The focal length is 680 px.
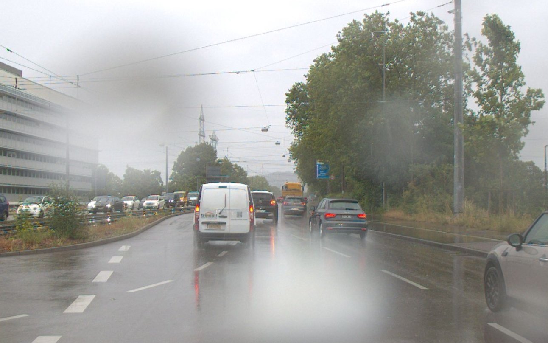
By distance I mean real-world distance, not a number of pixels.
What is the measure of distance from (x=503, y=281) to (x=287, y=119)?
7018cm

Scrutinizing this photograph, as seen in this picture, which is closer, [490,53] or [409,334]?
[409,334]

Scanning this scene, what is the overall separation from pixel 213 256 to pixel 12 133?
595 centimetres

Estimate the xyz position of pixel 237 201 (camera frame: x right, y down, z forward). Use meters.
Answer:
(-1.00, 0.78, 18.50)

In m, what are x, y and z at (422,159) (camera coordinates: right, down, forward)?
(9.90, -0.76, 45.91)

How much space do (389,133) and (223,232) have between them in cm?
2665

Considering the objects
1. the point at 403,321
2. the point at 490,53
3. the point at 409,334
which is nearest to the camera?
the point at 409,334

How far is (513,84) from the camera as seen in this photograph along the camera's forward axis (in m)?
27.5

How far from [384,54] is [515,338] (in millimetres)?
41892

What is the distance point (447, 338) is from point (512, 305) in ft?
5.79

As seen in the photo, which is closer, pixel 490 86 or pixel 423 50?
pixel 490 86

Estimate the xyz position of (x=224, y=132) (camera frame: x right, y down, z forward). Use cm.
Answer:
(-137, -101, 1877)

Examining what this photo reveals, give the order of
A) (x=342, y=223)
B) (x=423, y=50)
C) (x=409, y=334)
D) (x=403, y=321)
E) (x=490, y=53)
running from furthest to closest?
(x=423, y=50) → (x=490, y=53) → (x=342, y=223) → (x=403, y=321) → (x=409, y=334)

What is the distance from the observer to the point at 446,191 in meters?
36.2

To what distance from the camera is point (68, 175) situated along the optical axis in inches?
641

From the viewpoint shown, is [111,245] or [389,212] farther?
[389,212]

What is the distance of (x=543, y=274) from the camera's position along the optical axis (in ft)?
25.7

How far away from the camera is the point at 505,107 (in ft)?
92.9

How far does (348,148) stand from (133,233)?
98.0 ft

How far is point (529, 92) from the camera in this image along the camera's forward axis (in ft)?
93.3

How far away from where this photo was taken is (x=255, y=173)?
61.0 feet

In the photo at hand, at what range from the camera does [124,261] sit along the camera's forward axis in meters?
14.9

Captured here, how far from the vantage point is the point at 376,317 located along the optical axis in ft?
28.3
